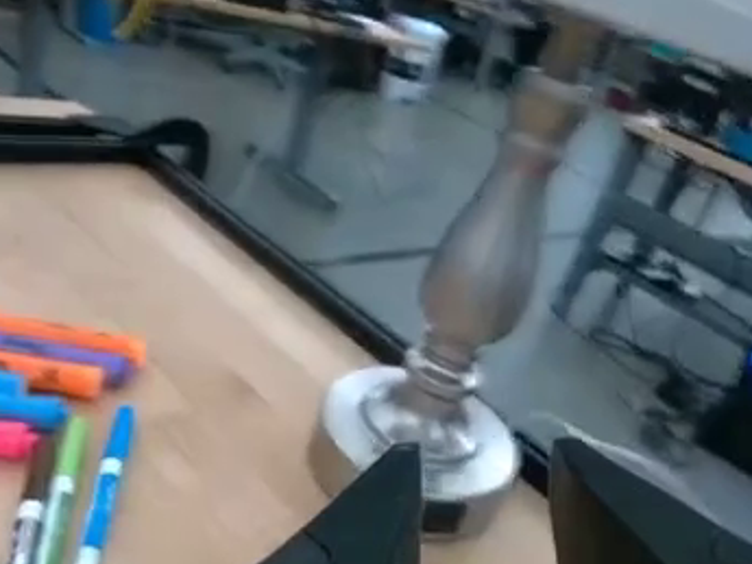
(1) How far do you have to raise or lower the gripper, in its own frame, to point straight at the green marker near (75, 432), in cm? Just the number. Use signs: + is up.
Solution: -12
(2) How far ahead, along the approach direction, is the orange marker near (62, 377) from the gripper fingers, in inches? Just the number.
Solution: 11
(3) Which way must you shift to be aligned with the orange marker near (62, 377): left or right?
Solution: left
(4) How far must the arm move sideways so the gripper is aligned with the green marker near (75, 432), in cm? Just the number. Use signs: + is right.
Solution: -19
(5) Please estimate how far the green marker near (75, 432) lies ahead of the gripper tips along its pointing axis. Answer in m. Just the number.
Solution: 0.24
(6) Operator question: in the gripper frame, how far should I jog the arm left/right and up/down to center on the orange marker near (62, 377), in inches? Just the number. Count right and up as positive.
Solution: -8, -4
